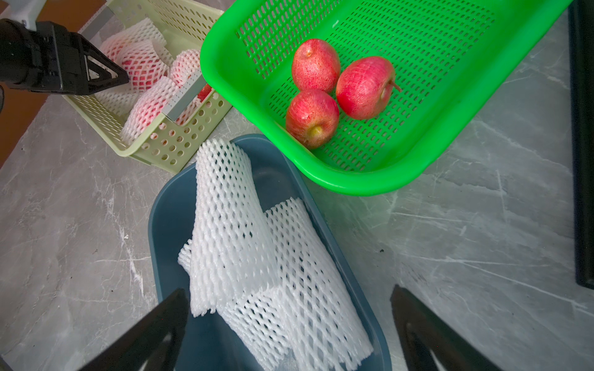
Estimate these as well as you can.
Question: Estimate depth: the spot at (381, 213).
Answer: 0.230 meters

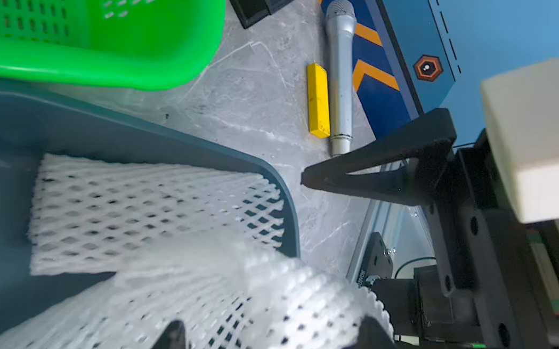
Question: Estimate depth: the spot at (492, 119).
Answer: 0.102 meters

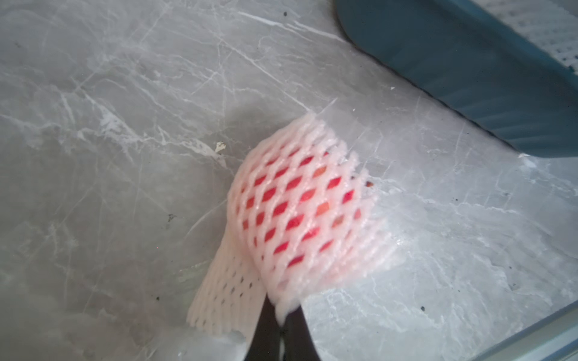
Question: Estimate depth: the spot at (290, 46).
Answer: 0.146 meters

